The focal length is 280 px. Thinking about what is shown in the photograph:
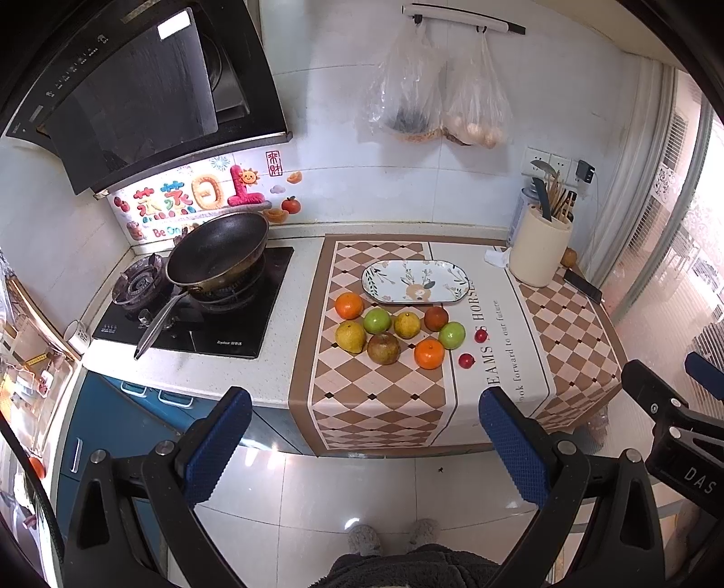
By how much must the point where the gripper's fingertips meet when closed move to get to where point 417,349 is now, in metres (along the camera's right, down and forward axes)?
(0.106, 0.049, 0.408)

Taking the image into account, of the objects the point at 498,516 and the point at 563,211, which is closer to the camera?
the point at 563,211

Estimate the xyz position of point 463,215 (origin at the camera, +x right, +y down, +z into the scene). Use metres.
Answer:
(0.312, -0.289, 0.800)

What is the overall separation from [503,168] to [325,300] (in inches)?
24.91

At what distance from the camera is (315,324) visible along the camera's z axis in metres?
0.628

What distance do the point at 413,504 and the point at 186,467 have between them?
3.967ft

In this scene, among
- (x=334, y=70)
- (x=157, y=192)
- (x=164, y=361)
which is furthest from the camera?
(x=157, y=192)

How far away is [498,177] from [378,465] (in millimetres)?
1189

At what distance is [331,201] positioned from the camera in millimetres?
785

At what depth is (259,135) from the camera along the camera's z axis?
0.543m

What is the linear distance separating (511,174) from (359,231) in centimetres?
51.2

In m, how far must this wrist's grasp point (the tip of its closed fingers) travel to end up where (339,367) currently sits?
0.433

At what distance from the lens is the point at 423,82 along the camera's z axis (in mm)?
434

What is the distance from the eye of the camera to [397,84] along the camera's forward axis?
43.3 centimetres

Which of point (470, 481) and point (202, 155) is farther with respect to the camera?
point (470, 481)

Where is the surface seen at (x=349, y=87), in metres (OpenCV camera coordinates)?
(-0.036, -0.540, 0.523)

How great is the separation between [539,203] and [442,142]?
1.057 ft

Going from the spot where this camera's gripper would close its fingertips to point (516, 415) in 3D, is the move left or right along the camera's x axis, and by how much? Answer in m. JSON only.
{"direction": "right", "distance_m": 0.056}

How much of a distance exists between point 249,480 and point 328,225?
44.89 inches

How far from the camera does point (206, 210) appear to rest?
0.788 m

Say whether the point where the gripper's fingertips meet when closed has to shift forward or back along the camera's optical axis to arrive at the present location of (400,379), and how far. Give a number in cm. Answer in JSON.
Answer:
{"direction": "forward", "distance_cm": 40.1}

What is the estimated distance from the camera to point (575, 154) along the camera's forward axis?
0.570m

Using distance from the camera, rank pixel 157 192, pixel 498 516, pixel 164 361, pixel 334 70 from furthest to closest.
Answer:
pixel 498 516 > pixel 157 192 > pixel 164 361 > pixel 334 70

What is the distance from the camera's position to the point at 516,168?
2.148 feet

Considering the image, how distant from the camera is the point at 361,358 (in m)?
0.566

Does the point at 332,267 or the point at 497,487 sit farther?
the point at 497,487

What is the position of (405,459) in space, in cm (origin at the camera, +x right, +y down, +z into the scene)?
(18.2, 67.1, 108.9)
